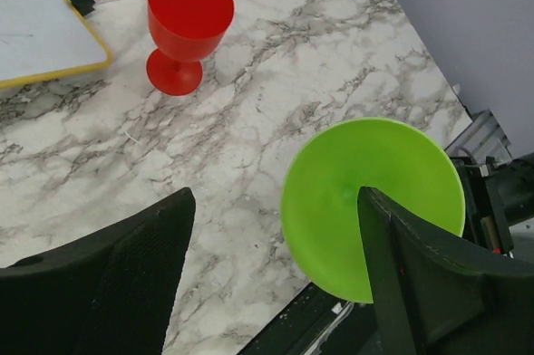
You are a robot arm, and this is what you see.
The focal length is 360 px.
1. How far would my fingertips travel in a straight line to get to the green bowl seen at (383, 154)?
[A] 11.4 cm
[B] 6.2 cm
[B] 6.2 cm
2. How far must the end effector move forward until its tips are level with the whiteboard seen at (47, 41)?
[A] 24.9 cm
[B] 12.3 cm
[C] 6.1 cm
[A] 24.9 cm
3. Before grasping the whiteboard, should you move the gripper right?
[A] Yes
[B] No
[B] No
